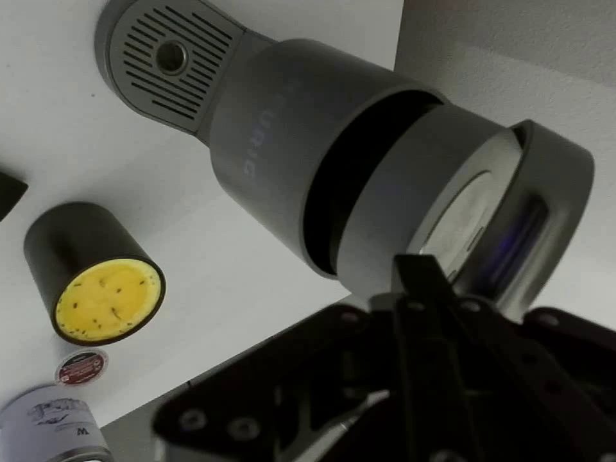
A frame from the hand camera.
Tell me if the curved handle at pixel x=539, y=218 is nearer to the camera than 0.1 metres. no
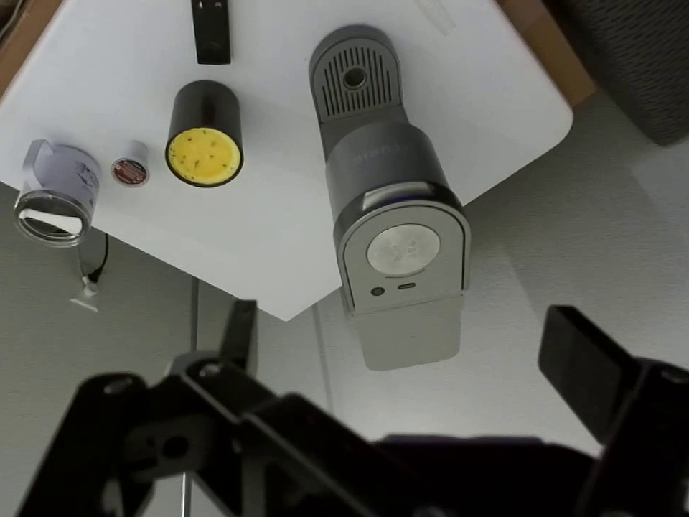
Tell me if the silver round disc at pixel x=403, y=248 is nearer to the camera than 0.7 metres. yes
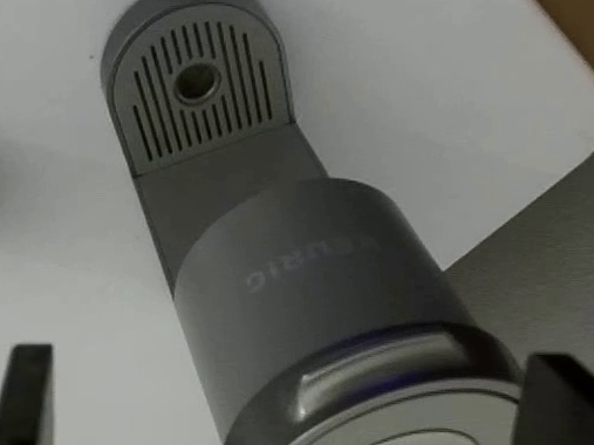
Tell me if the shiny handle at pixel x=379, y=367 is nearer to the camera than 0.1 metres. no
